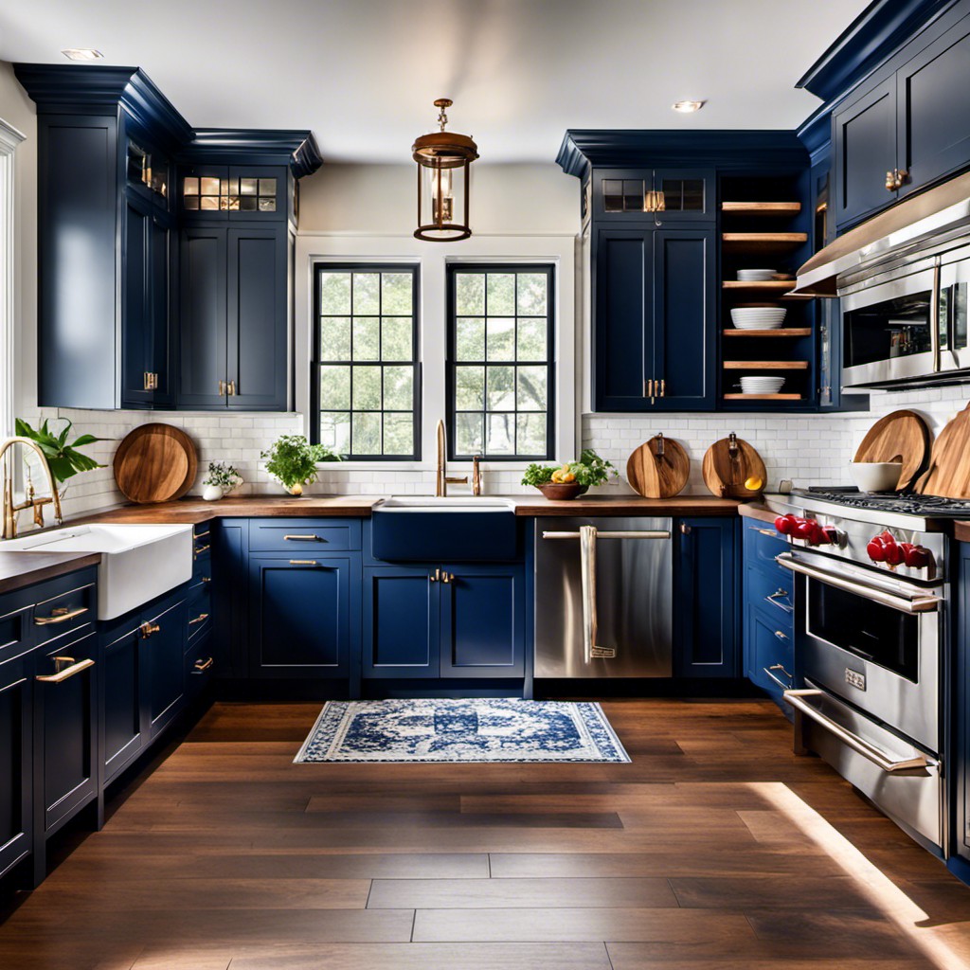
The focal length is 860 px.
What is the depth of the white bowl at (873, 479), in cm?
350.6
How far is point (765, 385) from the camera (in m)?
4.59
